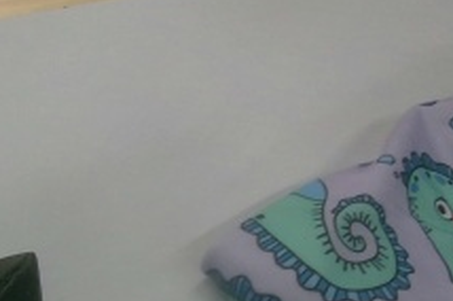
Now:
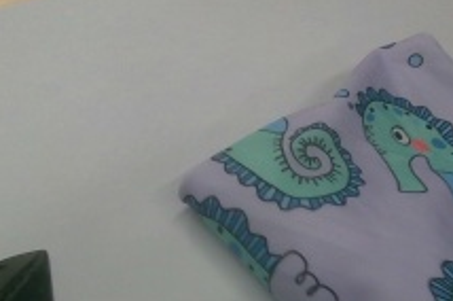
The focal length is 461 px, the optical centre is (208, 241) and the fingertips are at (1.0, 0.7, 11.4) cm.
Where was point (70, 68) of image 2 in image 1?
[77, 95]
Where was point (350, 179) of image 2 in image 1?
[397, 264]
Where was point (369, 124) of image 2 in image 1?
[413, 195]
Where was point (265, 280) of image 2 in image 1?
out of view
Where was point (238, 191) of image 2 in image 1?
[274, 274]
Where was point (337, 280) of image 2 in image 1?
out of view
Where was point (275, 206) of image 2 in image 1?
[318, 297]
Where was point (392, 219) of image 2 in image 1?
out of view
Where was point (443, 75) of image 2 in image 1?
out of view
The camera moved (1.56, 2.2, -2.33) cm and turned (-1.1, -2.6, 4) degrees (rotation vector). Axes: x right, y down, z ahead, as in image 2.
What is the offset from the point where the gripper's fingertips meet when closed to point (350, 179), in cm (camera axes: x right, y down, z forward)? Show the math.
Match in image 1: (397, 264)
Lens distortion: small
Corrected for the turn = (397, 264) rotated by (1.1, 2.6, -4) degrees = (423, 241)
Disparity in x = 423 − 350 = 73 px
Pixels from centre = 423 − 208 = 215 px
Depth = (focal length × move right − pixels from centre × move ahead) / disparity = (461 × 1.56 − 215 × (-2.33)) / 73 = (719.16 − (-500.95)) / 73 = 1220.11 / 73 = 16.7 cm
Right of the camera = (x − centre x) × depth / focal length = (350 − 208) × 16.7 / 461 = 5.1 cm
Down from the camera = (y − centre y) × depth / focal length = (179 − 241) × 16.7 / 461 = -2.2 cm
Offset = (right, down, depth) − fingertips = (5.1, -2.2, 16.7) − (1.0, 0.7, 11.4) = (4.1, -2.9, 5.3) cm
Between the fingers? no
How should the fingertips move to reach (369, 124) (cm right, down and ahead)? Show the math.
Match in image 1: (413, 195)
Lens distortion: small
Corrected for the turn = (413, 195) rotated by (1.1, 2.6, -4) degrees = (435, 170)
Disparity in x = 435 − 369 = 66 px
Pixels from centre = 435 − 208 = 227 px
Depth = (focal length × move right − pixels from centre × move ahead) / disparity = (461 × 1.56 − 227 × (-2.33)) / 66 = (719.16 − (-528.91)) / 66 = 1248.07 / 66 = 18.9 cm
Right of the camera = (x − centre x) × depth / focal length = (369 − 208) × 18.9 / 461 = 6.6 cm
Down from the camera = (y − centre y) × depth / focal length = (124 − 241) × 18.9 / 461 = -4.8 cm
Offset = (right, down, depth) − fingertips = (6.6, -4.8, 18.9) − (1.0, 0.7, 11.4) = (5.6, -5.5, 7.5) cm
Between the fingers? no
